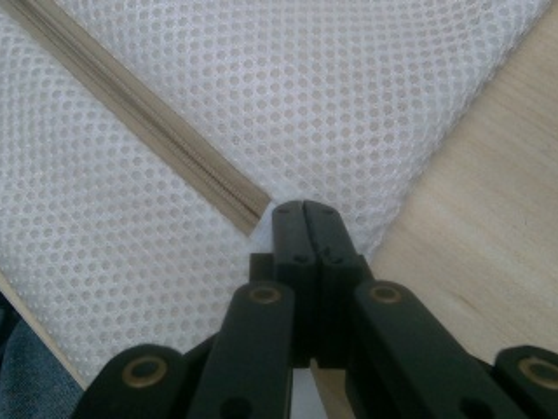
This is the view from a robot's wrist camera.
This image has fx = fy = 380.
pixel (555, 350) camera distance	10.3 centimetres
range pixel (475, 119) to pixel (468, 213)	2.7 centimetres
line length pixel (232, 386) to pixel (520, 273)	9.4 centimetres
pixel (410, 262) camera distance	10.9 centimetres
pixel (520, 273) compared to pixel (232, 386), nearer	Pixel (232, 386)
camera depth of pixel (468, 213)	11.0 centimetres
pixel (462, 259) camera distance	10.8 centimetres
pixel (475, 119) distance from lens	10.9 centimetres
